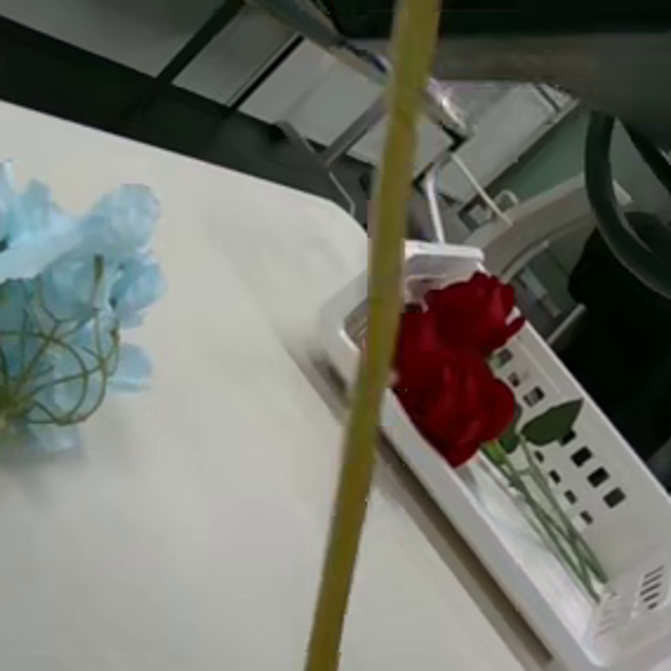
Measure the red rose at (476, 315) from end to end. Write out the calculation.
Physical span ≈ 6.8 cm
Edge pixels: (463, 281), (490, 351)
Span in pixels = √((490 - 463)² + (351 - 281)²) = 75 px
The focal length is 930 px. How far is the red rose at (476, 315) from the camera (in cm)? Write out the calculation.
Depth = focal length · physical span / span in pixels = 930 · 6.8 / 75 = 84.3 cm
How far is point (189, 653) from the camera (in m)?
0.42
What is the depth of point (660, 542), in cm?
88.8
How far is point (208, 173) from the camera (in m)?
0.88
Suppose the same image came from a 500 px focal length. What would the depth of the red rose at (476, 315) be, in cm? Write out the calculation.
Depth = focal length · physical span / span in pixels = 500 · 6.8 / 75 = 45.3 cm
